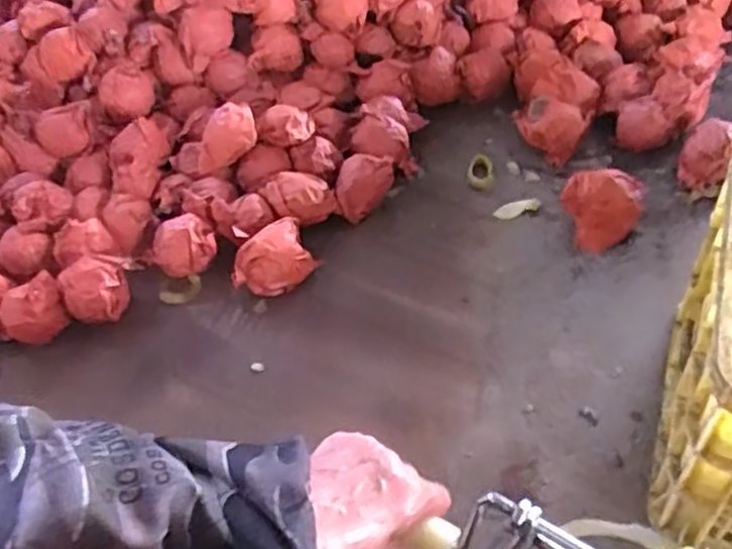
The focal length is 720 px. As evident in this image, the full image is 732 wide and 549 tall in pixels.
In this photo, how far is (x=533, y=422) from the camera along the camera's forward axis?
0.881 m

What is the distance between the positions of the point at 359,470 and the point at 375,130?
2.473 feet

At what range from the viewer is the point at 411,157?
1168mm

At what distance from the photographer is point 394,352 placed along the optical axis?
978 millimetres

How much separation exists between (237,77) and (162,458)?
3.215 feet

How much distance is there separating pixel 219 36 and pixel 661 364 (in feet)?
2.921

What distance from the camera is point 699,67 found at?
1142 mm

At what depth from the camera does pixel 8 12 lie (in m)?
1.406

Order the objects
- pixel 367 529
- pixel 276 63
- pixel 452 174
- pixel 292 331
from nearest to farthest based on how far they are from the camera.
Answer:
pixel 367 529 → pixel 292 331 → pixel 452 174 → pixel 276 63

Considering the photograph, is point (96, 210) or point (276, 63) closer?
point (96, 210)

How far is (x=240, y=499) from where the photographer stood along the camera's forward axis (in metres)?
0.422

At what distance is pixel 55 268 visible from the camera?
1.058m

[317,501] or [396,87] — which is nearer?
[317,501]

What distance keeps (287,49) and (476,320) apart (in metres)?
0.594

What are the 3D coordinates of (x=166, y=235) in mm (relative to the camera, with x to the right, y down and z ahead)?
(-291, -57, 1059)

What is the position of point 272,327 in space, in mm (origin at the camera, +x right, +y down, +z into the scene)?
(-132, 75, 1025)

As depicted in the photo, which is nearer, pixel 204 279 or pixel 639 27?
pixel 204 279

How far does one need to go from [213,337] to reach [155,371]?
90mm

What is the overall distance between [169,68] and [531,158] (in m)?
0.646

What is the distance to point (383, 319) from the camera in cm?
100.4

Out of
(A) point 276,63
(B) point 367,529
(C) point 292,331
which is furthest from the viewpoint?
(A) point 276,63

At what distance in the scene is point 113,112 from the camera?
3.956 feet

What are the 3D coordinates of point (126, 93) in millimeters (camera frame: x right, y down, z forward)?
(-393, -297, 1187)
